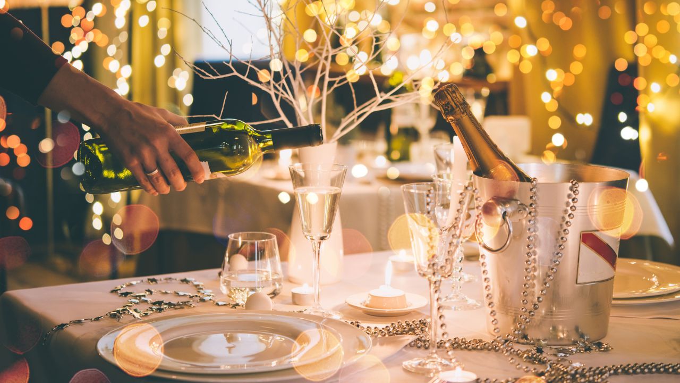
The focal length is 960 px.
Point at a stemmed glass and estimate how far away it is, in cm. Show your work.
Location: (425, 264)
Edges: (422, 183), (434, 374)
Span in the image = sqrt((434 - 422)^2 + (374 - 183)^2) = 191 px
Physical span ≈ 20.1 cm
Distance from the camera = focal length * physical span / span in the image = 960 * 20.1 / 191 = 101.0 cm
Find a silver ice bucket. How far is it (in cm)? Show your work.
Location: (577, 260)
Edges: (543, 339), (562, 165)
Span in the image = sqrt((562 - 543)^2 + (339 - 165)^2) = 175 px
Physical span ≈ 18.6 cm
Distance from the camera = focal length * physical span / span in the image = 960 * 18.6 / 175 = 102.0 cm
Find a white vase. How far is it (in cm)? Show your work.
Location: (305, 244)
Edges: (311, 284), (320, 145)
Span in the image = sqrt((320 - 311)^2 + (284 - 145)^2) = 139 px
Physical span ≈ 19.6 cm
Distance from the camera = focal length * physical span / span in the image = 960 * 19.6 / 139 = 135.4 cm
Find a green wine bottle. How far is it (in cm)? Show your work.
Location: (209, 148)
Edges: (84, 172), (321, 131)
Span in the image = sqrt((321 - 84)^2 + (172 - 131)^2) = 241 px
Physical span ≈ 32.0 cm
Distance from the camera = focal length * physical span / span in the image = 960 * 32.0 / 241 = 127.5 cm
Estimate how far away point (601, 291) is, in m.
1.026
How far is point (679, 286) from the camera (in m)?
1.192
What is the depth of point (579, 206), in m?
0.997
